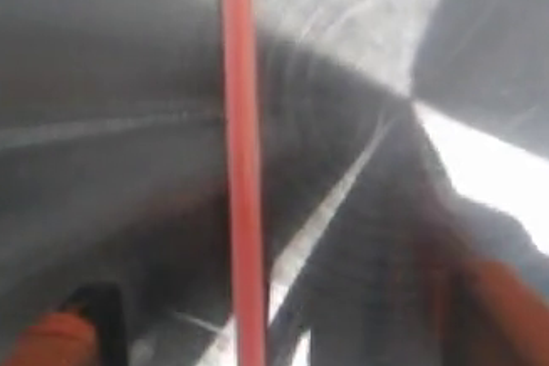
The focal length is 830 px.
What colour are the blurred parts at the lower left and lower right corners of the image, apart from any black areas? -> Orange
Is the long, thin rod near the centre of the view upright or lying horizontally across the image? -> Upright in the image
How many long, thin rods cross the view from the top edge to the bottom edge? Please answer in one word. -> One
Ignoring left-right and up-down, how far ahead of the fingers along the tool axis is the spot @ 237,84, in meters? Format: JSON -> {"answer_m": 0.03}
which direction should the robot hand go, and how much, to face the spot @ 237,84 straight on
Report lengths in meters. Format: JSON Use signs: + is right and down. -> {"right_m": -0.01, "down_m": -0.03}
